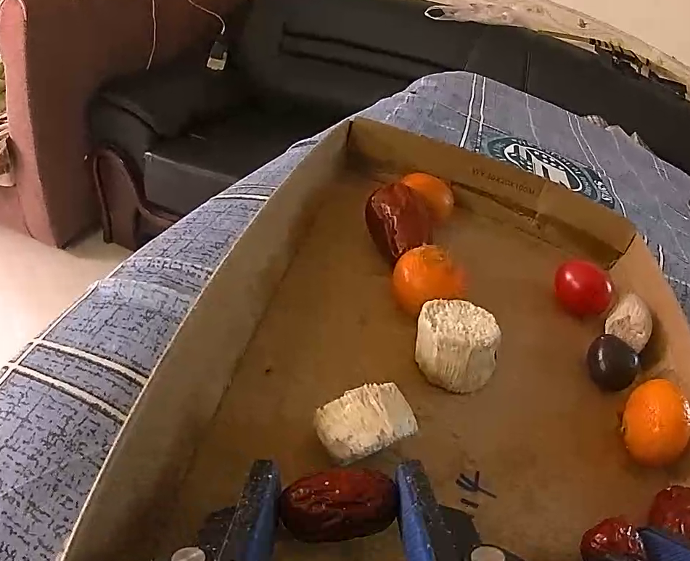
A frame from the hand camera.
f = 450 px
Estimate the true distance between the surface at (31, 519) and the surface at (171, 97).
About 131.8 cm

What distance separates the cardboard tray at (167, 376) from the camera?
About 10.8 cm

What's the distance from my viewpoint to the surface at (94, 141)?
About 120.8 cm

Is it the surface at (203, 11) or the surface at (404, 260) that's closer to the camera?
The surface at (404, 260)

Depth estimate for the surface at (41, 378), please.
About 13.6 cm

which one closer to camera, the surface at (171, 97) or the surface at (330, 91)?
The surface at (171, 97)

